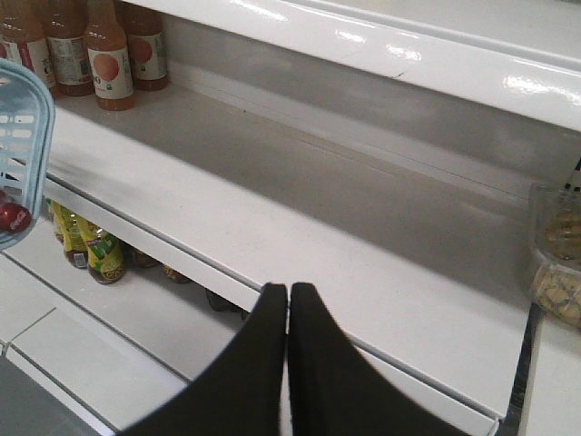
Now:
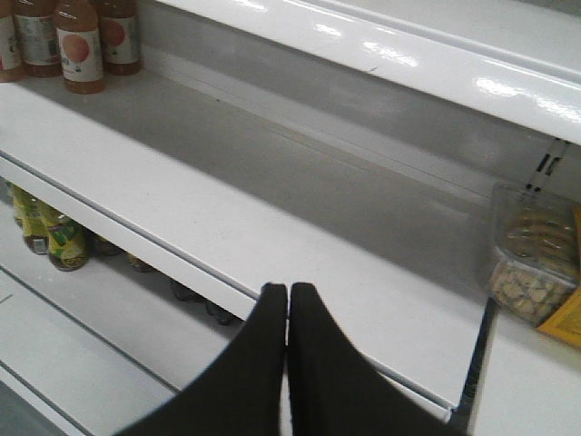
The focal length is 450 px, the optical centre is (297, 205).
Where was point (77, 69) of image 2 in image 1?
[108, 87]
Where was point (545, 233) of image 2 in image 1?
out of view
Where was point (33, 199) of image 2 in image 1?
[72, 215]
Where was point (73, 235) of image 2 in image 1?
[111, 249]
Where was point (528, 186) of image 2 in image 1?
[567, 186]
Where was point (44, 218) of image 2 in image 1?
[84, 233]
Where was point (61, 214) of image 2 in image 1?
[99, 229]
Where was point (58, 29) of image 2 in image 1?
[89, 49]
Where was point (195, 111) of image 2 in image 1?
[223, 122]
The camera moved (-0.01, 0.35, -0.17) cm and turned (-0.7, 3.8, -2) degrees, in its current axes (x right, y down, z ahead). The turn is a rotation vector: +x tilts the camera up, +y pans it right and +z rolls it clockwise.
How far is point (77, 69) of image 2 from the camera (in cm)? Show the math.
In image 1: (108, 87)
Lens distortion: small
Without the rotation = (108, 87) rotated by (0.7, -3.8, 2) degrees = (76, 70)
Parallax in x = 76 - 77 = -1 px, too small to triangulate
Depth by eye ~ 74.1 cm
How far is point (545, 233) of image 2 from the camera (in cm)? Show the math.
In image 1: out of view, so can't triangulate
Depth by eye ~ 48.8 cm
